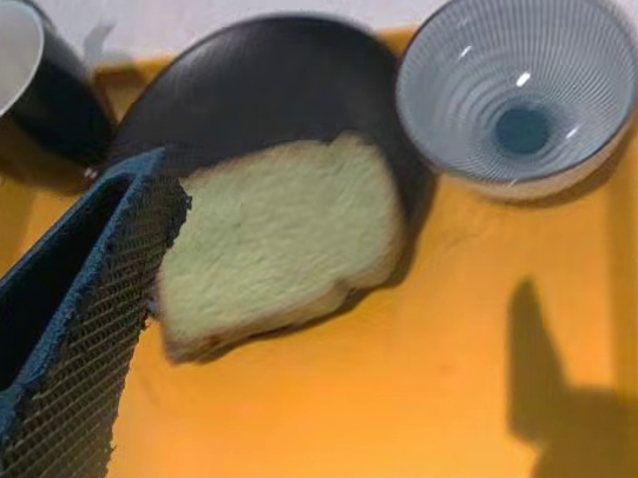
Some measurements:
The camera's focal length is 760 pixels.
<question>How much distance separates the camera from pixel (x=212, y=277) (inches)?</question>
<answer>About 15.7 in.</answer>
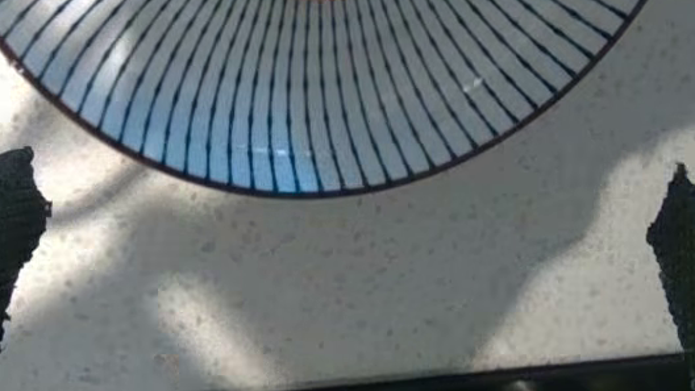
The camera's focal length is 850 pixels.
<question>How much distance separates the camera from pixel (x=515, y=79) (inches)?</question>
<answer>About 9.4 in.</answer>
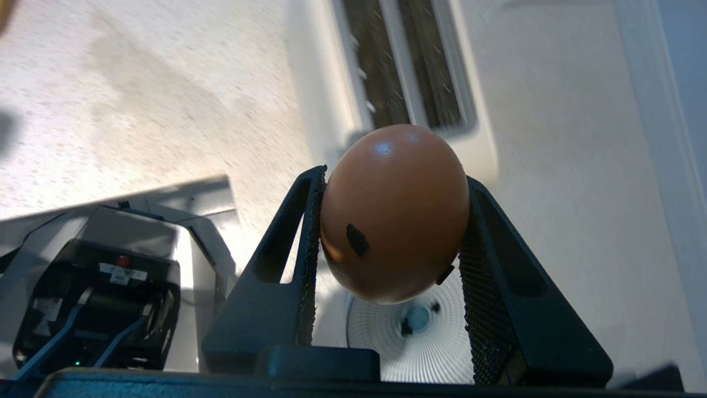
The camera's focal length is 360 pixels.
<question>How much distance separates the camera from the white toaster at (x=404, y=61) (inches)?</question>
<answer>About 10.6 in.</answer>
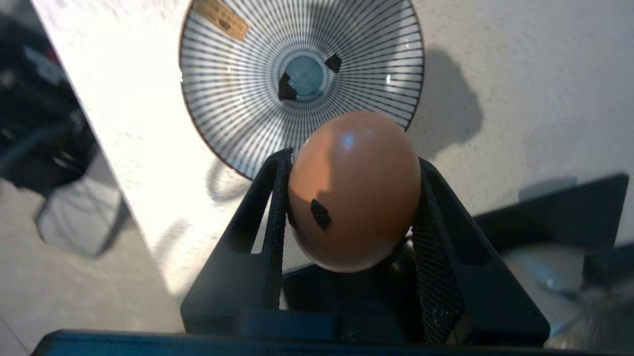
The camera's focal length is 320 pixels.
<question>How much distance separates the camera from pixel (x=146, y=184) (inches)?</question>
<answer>About 10.2 in.</answer>
